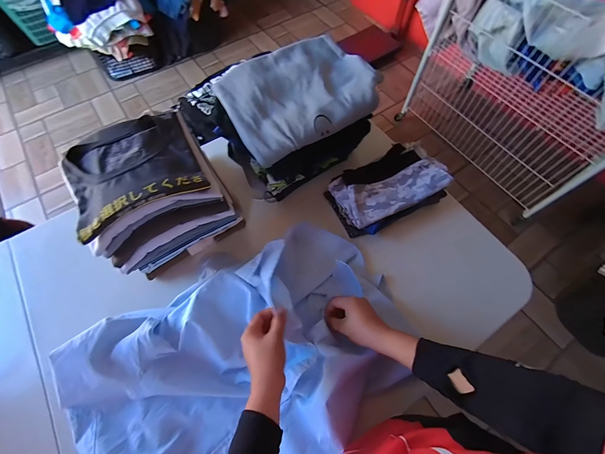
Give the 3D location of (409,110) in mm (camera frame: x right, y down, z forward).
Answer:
(643, -696, 1676)

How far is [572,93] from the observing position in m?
1.093

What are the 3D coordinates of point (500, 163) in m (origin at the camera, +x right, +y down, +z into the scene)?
(1.100, -0.354, 1.556)

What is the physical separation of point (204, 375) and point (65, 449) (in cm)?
25.5

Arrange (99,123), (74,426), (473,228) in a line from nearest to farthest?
1. (74,426)
2. (473,228)
3. (99,123)

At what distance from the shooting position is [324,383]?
0.452 m

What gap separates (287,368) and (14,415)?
538mm

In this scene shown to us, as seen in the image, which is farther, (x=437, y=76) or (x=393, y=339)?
(x=437, y=76)

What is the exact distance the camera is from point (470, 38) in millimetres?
1223

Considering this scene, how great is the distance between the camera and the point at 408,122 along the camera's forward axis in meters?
1.658

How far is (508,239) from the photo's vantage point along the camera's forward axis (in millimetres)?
1484

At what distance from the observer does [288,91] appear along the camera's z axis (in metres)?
0.561

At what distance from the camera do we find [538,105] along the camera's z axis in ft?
3.849

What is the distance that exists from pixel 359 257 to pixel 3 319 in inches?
31.07

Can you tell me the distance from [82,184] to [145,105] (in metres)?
1.625

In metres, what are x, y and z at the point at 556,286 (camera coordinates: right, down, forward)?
(1.235, 0.289, 1.359)

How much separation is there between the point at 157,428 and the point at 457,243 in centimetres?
69.6

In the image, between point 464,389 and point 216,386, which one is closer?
point 464,389

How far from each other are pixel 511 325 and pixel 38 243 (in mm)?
1591

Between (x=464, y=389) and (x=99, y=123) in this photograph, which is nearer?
(x=464, y=389)

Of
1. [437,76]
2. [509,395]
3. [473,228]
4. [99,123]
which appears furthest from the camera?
[99,123]

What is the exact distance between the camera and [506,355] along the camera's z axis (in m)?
1.088

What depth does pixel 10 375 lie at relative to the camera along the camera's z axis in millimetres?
567
